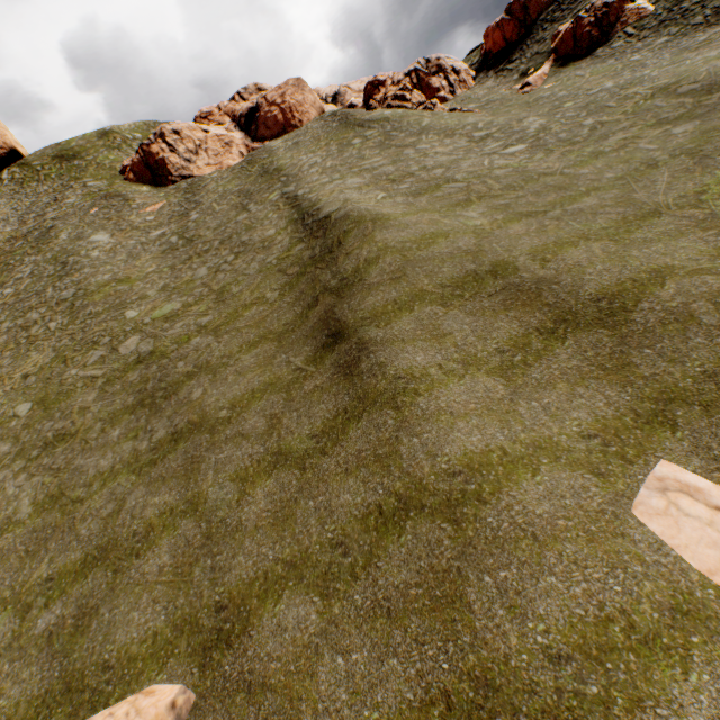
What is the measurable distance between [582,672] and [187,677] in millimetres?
7473

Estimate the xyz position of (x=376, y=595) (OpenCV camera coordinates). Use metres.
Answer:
(0.31, 4.53, 6.91)

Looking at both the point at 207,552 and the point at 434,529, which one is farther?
the point at 207,552

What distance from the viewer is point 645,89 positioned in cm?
2064

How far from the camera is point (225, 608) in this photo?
8023mm

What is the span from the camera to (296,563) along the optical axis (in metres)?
8.04

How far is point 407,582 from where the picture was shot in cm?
679

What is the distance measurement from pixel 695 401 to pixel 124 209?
44.1 m

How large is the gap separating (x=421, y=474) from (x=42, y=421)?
18374 millimetres

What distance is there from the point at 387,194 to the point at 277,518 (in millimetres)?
17703

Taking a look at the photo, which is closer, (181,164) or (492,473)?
(492,473)

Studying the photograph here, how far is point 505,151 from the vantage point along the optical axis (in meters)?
22.1

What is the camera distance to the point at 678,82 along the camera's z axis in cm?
1931

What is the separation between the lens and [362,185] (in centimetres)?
2250

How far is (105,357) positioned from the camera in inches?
751

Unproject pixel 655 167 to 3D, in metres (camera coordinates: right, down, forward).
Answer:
(12.20, -7.97, 14.88)

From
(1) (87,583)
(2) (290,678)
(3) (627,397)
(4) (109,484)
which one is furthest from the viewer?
(4) (109,484)

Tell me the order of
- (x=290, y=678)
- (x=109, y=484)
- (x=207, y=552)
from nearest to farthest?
(x=290, y=678) < (x=207, y=552) < (x=109, y=484)

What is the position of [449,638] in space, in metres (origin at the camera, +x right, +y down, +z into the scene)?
(1.48, 4.62, 5.98)

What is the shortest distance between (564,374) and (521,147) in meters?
18.6

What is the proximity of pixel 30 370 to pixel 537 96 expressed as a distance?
40.1 meters

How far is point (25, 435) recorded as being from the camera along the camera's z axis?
53.8ft

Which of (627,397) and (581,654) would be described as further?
(627,397)
